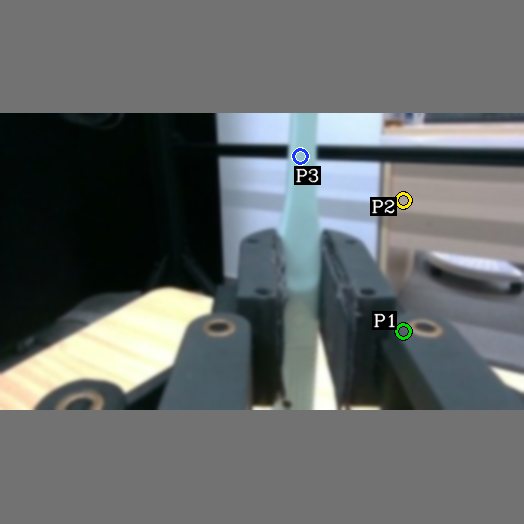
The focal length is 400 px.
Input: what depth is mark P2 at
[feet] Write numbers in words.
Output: five feet
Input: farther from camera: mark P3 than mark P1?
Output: yes
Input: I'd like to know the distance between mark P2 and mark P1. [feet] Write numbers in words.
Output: five feet
